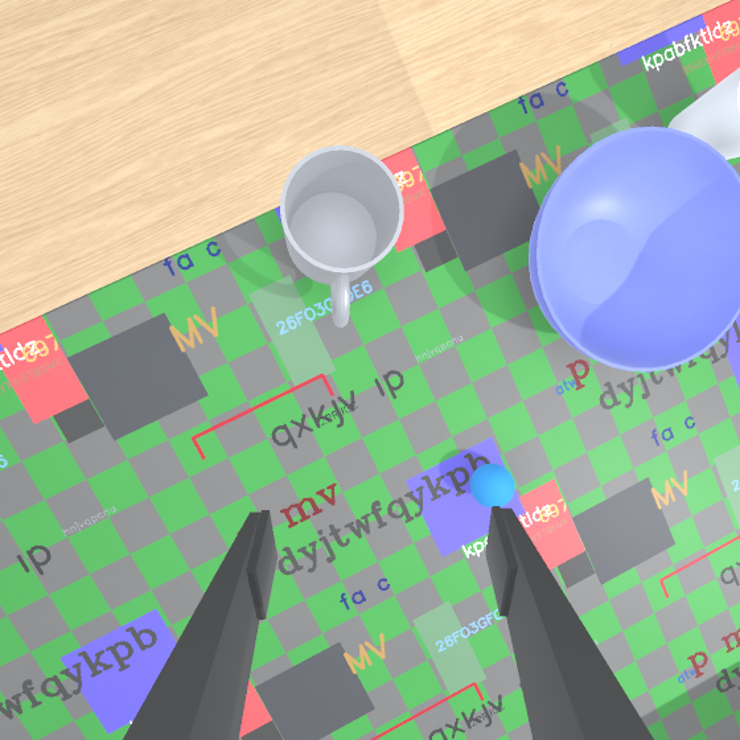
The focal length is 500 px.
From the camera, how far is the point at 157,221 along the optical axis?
121.4 centimetres

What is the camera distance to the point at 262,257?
43.4 cm

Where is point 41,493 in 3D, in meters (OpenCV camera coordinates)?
(-0.279, 0.105, 0.429)

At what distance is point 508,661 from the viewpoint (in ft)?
1.65

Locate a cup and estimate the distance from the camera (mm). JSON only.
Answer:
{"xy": [715, 116], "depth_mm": 405}

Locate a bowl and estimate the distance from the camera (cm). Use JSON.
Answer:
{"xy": [640, 250], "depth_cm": 47.4}

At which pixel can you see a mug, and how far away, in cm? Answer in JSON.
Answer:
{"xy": [340, 218], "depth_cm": 43.6}

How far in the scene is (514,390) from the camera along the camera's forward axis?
0.48m

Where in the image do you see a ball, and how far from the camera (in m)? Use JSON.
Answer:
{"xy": [492, 485], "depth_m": 0.441}

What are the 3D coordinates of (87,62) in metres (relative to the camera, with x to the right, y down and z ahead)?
(-0.650, -0.707, 1.162)

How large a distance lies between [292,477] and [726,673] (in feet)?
1.67

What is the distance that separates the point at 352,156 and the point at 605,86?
282 millimetres

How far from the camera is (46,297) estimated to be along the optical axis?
1.20m

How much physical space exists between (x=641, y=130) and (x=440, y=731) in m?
0.57

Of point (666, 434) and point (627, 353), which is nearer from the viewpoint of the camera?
point (627, 353)

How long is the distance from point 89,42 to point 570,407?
1332 millimetres

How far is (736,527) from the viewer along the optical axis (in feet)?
1.71

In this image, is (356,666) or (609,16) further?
(609,16)

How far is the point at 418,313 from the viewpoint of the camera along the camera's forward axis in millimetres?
457

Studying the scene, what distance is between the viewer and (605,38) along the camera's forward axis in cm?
131.4

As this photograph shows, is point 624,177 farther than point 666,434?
No
